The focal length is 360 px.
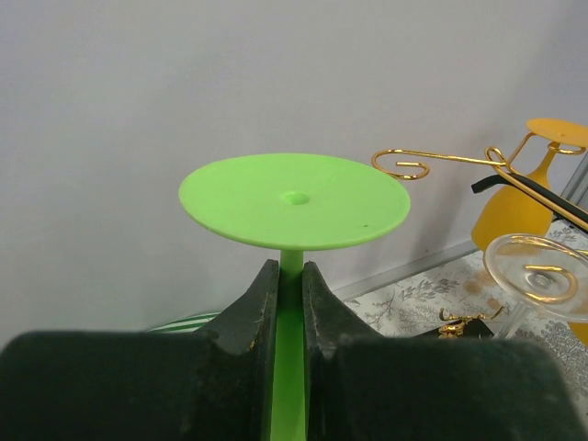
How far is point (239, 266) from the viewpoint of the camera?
46.1 cm

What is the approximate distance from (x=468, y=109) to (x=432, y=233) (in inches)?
8.82

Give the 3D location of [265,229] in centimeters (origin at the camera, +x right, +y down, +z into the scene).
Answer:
(-0.8, 0.1, 9.8)

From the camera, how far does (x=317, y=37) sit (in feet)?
1.057

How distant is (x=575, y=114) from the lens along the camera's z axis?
1.922ft

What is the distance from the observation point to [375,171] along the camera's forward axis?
0.438 feet

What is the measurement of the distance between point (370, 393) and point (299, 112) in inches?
13.88

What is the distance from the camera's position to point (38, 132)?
0.896 feet

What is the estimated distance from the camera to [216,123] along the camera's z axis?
33.1 centimetres

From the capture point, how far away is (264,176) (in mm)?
130

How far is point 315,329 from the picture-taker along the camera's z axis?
0.081 m

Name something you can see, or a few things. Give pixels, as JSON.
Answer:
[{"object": "green wine glass", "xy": [294, 201]}]

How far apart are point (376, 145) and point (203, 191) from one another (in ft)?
1.156

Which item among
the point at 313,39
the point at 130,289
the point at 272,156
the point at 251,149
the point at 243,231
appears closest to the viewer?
the point at 243,231

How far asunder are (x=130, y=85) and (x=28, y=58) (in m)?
0.065

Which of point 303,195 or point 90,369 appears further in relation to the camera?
point 303,195

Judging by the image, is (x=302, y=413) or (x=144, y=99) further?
(x=144, y=99)

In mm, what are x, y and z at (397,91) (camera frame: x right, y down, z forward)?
(113, -150, 398)
